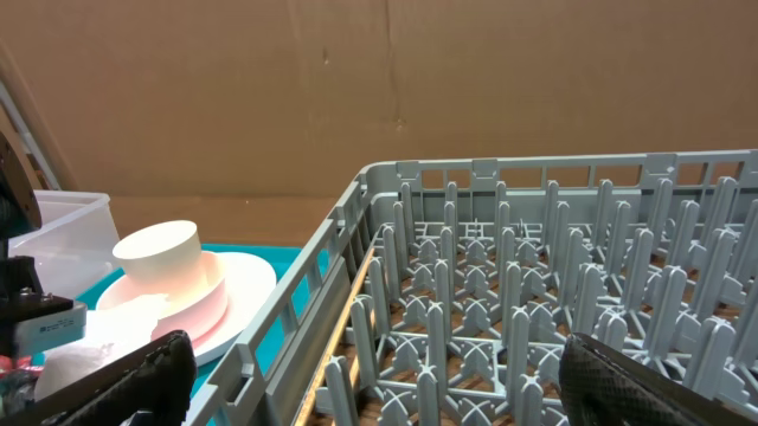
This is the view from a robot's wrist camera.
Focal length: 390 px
With respect to the cream cup @ (160, 256), does a rightward slide of the gripper in the camera image move it toward it or away from it? Format: JSON -> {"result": "away from it"}
To retreat from the grey dish rack @ (534, 237), should a gripper at the image's centre head left or right in the picture? Format: JSON -> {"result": "left"}
